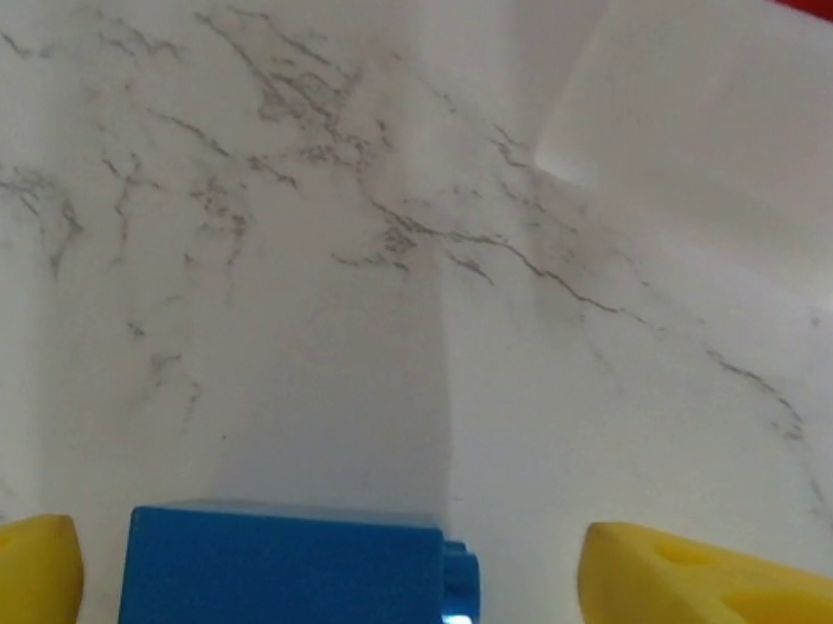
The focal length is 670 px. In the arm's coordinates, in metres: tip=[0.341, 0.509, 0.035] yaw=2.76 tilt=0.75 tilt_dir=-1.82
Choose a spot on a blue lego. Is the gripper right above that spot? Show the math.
Blue lego: at (250, 601)
Going straight down, the gripper lands at: (331, 554)
Gap right in the picture ~ -0.008 m
Gap up in the picture ~ -0.004 m
Picture right, in the arm's axes = (cos(yaw), sin(yaw)) = (cos(2.76), sin(2.76)) = (-0.928, 0.372)
Picture up, in the arm's axes = (-sin(yaw), cos(yaw)) = (-0.372, -0.928)
Move = gap right * picture right + gap up * picture up = -0.008 * (-0.928, 0.372) + (-0.004) * (-0.372, -0.928) = (0.009, 0.001) m
Target = tip + move = (0.341, 0.509) + (0.009, 0.001) = (0.350, 0.510) m
Distance to move = sqrt(0.009**2 + 0.001**2) = 0.009 m
Lined up (within 0.02 m)? 0.009 < 0.02, so yes
